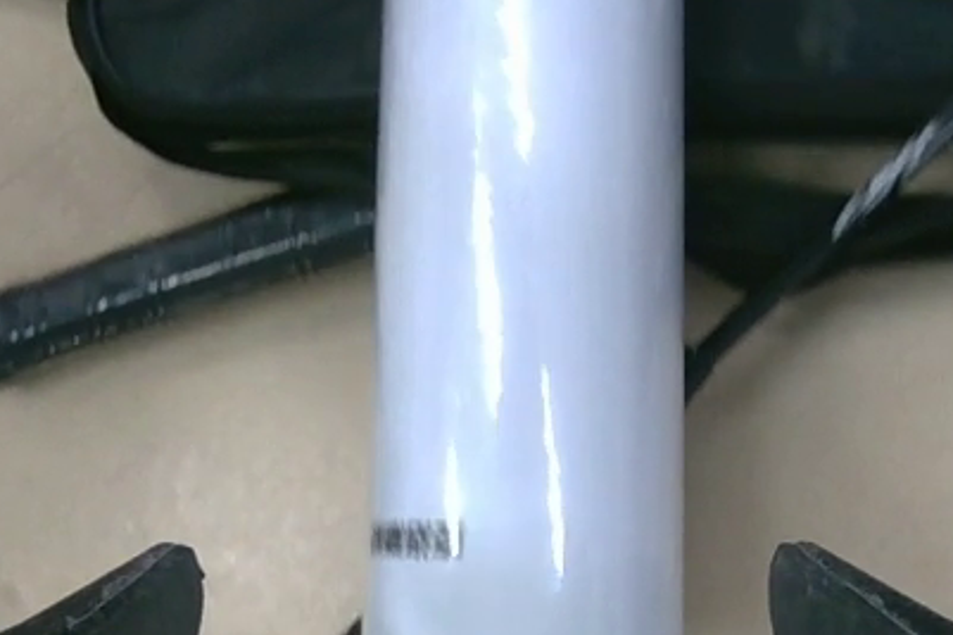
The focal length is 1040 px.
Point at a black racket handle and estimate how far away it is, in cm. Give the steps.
Position in the image: (288, 236)
Opposite edges: (147, 241), (171, 316)
Size in pixels = sqrt((171 - 147)^2 + (316 - 241)^2) = 79 px
Physical size: about 2.2 cm
Distance from the camera = focal length * physical size / size in pixels = 1040 * 2.2 / 79 = 29.0 cm
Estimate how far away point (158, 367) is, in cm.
31.1
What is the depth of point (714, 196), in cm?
25.6
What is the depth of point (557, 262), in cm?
18.5
